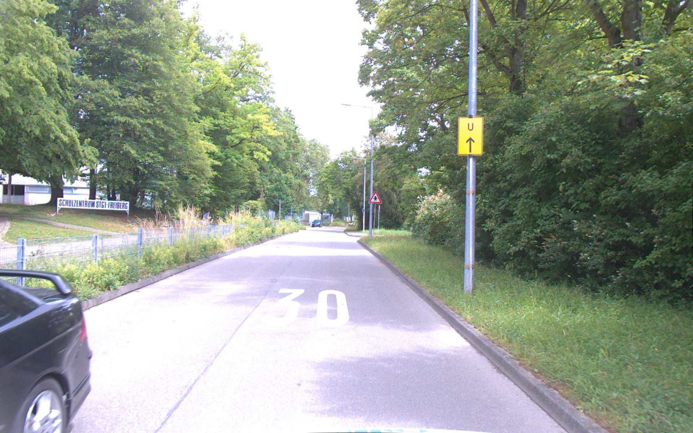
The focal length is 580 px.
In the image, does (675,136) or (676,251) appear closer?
(676,251)

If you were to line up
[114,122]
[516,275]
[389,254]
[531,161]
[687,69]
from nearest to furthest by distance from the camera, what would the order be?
[687,69], [531,161], [516,275], [389,254], [114,122]

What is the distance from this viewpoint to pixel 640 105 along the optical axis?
7800 mm

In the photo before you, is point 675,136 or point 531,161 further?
point 531,161

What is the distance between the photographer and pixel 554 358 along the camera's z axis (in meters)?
5.36

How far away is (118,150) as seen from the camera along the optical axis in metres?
33.4

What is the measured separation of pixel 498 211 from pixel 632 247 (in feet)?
11.2

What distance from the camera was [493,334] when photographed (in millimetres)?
6804

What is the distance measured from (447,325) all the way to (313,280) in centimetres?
568

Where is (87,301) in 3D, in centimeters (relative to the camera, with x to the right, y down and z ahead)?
(-178, 57, 392)

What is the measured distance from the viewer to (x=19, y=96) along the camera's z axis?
81.2ft

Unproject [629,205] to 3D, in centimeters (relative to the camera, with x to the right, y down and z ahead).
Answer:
(432, -11, 908)

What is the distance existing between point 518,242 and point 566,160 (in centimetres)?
273

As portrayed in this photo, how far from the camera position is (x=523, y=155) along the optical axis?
1048cm

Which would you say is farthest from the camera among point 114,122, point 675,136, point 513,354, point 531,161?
point 114,122

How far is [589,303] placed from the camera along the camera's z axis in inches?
295

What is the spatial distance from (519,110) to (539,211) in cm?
379

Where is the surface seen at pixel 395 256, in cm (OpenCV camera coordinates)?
(133, 127, 1800)

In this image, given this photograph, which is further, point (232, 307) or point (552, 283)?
point (552, 283)

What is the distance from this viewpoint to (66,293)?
3.73 metres

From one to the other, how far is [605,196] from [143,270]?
350 inches

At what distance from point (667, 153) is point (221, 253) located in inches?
569

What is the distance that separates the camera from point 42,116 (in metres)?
24.7
